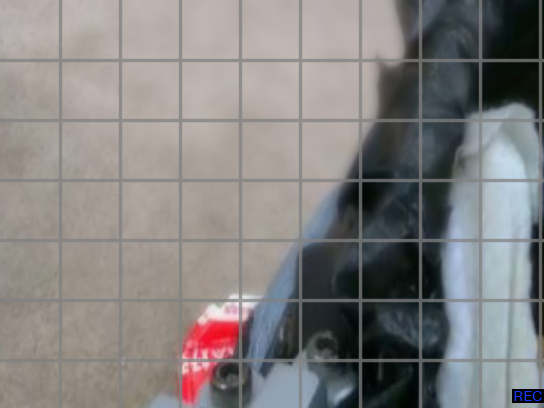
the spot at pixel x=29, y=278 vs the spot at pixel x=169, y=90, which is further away spot at pixel x=169, y=90
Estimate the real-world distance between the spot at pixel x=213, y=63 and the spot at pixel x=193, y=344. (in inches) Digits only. 17.7
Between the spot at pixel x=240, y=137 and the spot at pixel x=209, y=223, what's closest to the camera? spot at pixel x=209, y=223
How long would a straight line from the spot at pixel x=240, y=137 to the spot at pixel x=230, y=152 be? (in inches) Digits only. 1.4
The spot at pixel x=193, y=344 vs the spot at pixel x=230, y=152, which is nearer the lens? spot at pixel x=193, y=344
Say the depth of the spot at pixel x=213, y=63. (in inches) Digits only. 33.7
